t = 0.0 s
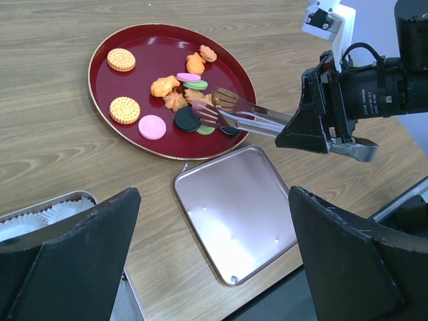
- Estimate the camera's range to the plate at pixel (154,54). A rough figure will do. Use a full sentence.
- The plate at pixel (154,54) appears at a camera distance of 50 centimeters.
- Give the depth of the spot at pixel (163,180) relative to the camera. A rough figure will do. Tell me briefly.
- The spot at pixel (163,180) sits 40 centimeters from the camera.
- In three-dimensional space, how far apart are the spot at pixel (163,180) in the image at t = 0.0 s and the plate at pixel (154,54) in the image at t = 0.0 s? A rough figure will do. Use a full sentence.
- The estimated distance from the plate at pixel (154,54) in the image at t = 0.0 s to the spot at pixel (163,180) in the image at t = 0.0 s is 26 centimeters.
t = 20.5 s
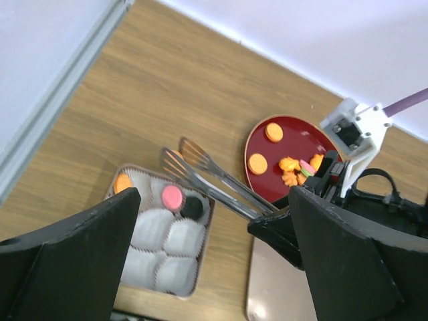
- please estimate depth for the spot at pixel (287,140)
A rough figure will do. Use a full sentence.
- The spot at pixel (287,140) appears at a camera distance of 66 centimeters.
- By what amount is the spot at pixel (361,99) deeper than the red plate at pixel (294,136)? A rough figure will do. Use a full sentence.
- The spot at pixel (361,99) is farther from the camera than the red plate at pixel (294,136) by 16 centimeters.
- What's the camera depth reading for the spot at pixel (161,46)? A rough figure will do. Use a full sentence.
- In camera coordinates, the spot at pixel (161,46) has a depth of 63 centimeters.
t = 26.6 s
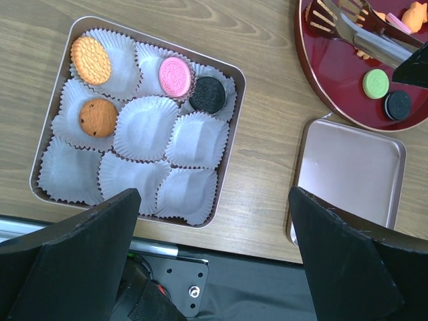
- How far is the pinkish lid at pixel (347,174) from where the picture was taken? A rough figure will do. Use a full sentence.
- The estimated depth of the pinkish lid at pixel (347,174) from the camera is 38 centimeters.
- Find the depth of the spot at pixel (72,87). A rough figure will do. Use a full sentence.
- The spot at pixel (72,87) has a depth from the camera of 27 centimeters.
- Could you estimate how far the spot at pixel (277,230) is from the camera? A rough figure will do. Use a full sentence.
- The spot at pixel (277,230) has a depth from the camera of 36 centimeters.
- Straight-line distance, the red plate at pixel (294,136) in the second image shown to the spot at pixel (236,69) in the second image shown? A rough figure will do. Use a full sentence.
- Measured in 3D, the distance from the red plate at pixel (294,136) in the second image shown to the spot at pixel (236,69) in the second image shown is 23 centimeters.
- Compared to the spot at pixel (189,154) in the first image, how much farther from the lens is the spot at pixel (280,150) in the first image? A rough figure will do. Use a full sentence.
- Depth-wise, the spot at pixel (280,150) in the first image exceeds the spot at pixel (189,154) in the first image by 8 centimeters.
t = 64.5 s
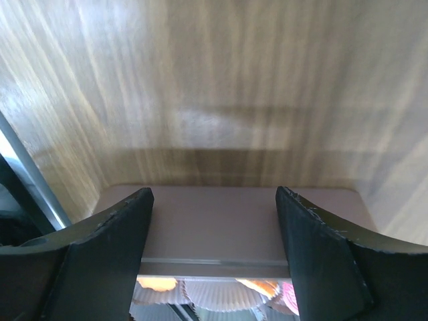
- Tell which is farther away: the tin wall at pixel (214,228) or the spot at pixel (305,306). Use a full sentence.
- Between the tin wall at pixel (214,228) and the spot at pixel (305,306), the one lying at greater depth is the tin wall at pixel (214,228).
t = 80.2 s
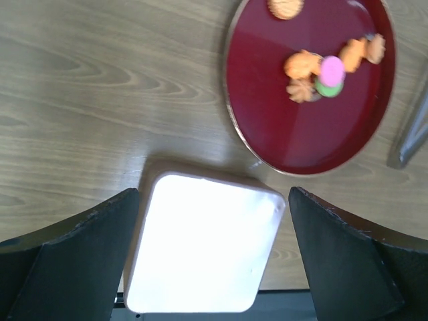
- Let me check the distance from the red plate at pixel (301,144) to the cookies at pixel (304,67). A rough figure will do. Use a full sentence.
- A straight line from the red plate at pixel (301,144) to the cookies at pixel (304,67) would be 12 centimeters long.
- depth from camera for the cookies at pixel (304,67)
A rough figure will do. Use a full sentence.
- In camera coordinates, the cookies at pixel (304,67) have a depth of 36 centimeters.
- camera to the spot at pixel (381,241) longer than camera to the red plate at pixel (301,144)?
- No.
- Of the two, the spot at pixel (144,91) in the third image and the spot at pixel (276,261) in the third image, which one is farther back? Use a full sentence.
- Of the spot at pixel (144,91) in the third image and the spot at pixel (276,261) in the third image, the camera is farther from the spot at pixel (276,261) in the third image.
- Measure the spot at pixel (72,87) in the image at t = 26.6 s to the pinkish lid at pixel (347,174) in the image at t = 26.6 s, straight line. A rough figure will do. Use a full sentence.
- Going straight from the spot at pixel (72,87) in the image at t = 26.6 s to the pinkish lid at pixel (347,174) in the image at t = 26.6 s covers 37 centimeters.
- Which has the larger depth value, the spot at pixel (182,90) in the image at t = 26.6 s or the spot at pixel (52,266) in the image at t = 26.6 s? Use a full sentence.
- Of the spot at pixel (182,90) in the image at t = 26.6 s and the spot at pixel (52,266) in the image at t = 26.6 s, the more distant from the viewpoint is the spot at pixel (182,90) in the image at t = 26.6 s.
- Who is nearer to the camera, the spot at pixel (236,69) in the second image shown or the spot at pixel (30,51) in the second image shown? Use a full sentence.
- In the depth comparison of the spot at pixel (236,69) in the second image shown and the spot at pixel (30,51) in the second image shown, the closer one is the spot at pixel (30,51) in the second image shown.
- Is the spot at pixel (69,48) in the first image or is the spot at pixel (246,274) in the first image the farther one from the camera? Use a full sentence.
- Of the spot at pixel (69,48) in the first image and the spot at pixel (246,274) in the first image, the one sitting further away is the spot at pixel (69,48) in the first image.
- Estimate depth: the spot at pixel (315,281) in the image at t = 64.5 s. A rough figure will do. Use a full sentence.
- Measured from the camera, the spot at pixel (315,281) in the image at t = 64.5 s is 9 centimeters away.
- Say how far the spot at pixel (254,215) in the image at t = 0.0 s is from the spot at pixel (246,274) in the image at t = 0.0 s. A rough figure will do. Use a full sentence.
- Measured in 3D, the distance from the spot at pixel (254,215) in the image at t = 0.0 s to the spot at pixel (246,274) in the image at t = 0.0 s is 9 centimeters.
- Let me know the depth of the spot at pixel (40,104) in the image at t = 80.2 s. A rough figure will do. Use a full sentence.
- From the lens, the spot at pixel (40,104) in the image at t = 80.2 s is about 29 centimeters away.
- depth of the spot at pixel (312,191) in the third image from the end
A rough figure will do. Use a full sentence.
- Measured from the camera, the spot at pixel (312,191) in the third image from the end is 37 centimeters away.
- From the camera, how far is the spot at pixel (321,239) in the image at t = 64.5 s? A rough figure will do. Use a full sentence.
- From the lens, the spot at pixel (321,239) in the image at t = 64.5 s is about 8 centimeters away.
